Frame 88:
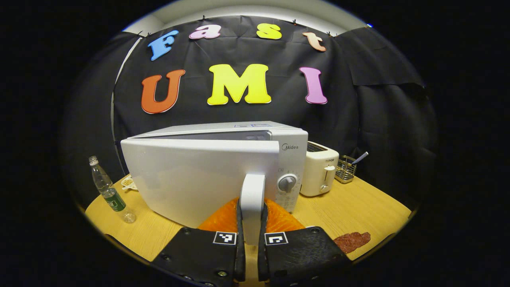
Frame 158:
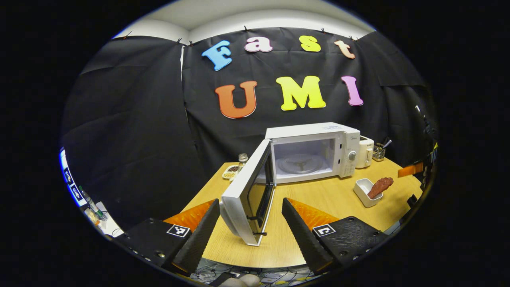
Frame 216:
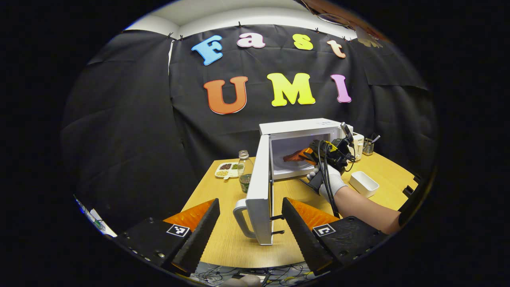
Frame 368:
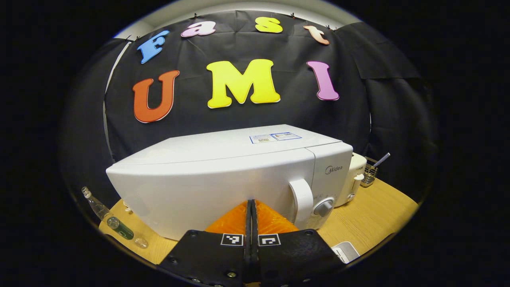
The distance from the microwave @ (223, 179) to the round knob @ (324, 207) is 0.156 m.
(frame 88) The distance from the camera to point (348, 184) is 0.365 m.
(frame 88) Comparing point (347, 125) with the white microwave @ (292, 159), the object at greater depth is point (347, 125).
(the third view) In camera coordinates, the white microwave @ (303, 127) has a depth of 0.480 m.
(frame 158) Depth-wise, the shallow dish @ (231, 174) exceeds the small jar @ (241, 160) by 0.256 m.
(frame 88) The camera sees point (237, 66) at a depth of 0.575 m.
